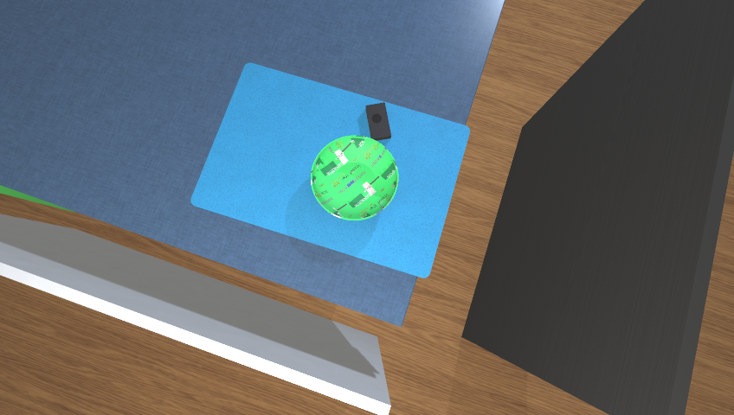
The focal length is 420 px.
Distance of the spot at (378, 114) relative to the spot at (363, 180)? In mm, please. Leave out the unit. 147
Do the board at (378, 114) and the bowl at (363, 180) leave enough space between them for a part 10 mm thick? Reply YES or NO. YES
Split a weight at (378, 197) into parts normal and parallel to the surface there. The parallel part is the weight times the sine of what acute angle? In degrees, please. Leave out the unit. 31
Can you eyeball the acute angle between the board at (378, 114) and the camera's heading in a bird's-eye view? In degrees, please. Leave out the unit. 10
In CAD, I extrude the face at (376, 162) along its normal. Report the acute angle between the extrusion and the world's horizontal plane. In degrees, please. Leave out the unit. 59
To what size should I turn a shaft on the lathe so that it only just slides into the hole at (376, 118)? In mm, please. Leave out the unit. 21
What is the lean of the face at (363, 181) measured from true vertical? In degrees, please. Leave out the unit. 90
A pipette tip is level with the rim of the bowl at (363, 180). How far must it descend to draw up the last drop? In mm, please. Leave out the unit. 42
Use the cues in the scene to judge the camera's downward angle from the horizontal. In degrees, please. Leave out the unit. 79
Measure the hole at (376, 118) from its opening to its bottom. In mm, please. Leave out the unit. 11
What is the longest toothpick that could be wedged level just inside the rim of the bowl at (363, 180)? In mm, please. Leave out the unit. 172
